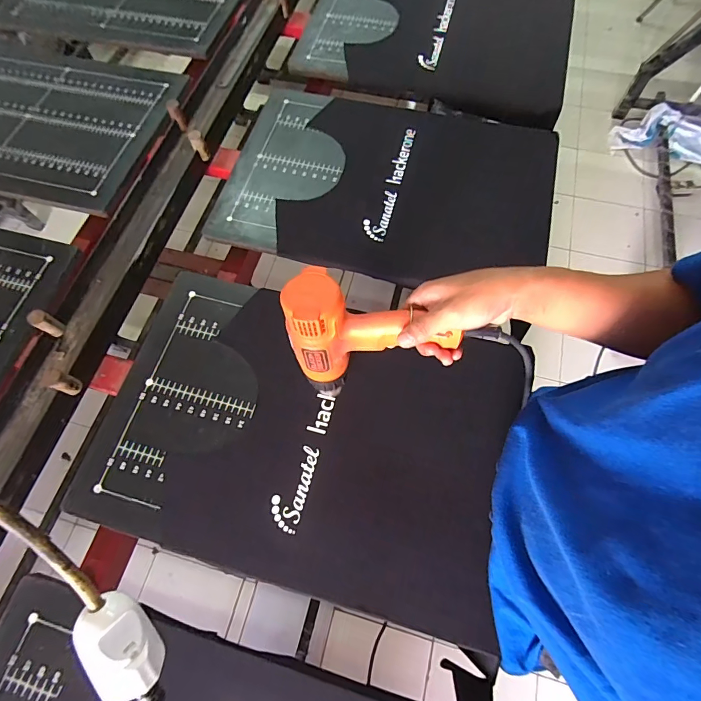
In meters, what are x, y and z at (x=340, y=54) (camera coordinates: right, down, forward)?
(-0.023, -0.677, 0.890)

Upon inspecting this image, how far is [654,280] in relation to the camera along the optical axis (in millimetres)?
383

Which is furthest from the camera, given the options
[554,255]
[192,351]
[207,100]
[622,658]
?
[554,255]

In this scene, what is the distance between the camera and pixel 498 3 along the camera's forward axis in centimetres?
104.4

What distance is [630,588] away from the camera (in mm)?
246

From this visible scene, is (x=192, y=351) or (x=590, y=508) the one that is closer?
(x=590, y=508)

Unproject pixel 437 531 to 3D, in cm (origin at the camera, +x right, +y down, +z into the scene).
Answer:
(11.7, 24.3, 52.2)

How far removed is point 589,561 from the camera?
281 millimetres

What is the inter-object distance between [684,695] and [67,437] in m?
1.830

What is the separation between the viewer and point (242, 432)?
568mm

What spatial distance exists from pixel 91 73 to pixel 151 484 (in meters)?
0.964

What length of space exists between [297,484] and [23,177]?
82.0 centimetres

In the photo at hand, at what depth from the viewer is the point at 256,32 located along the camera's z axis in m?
0.892

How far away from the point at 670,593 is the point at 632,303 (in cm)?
25.1

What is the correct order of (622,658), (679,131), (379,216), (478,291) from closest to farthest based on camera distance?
(622,658) < (478,291) < (379,216) < (679,131)

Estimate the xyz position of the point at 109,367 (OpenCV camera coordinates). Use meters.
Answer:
(-0.393, 0.027, 0.637)

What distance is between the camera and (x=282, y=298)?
1.274 ft

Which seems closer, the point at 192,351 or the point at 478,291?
the point at 478,291

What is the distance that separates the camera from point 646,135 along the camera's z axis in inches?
78.49

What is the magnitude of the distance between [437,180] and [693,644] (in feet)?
2.532

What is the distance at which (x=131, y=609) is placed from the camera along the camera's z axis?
265mm

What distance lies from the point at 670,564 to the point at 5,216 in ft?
8.487
